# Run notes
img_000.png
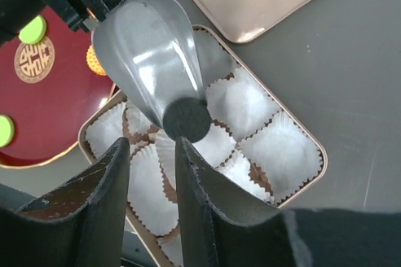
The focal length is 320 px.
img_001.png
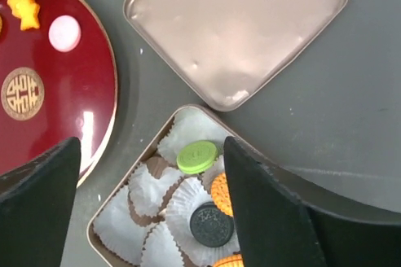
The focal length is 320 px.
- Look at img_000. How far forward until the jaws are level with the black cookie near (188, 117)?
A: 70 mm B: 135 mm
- A: 70 mm
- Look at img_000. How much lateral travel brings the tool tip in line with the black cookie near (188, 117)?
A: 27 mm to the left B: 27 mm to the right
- B: 27 mm to the right
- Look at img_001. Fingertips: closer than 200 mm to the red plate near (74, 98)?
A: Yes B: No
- B: No
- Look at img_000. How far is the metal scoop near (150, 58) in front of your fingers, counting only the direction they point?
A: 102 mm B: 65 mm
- A: 102 mm
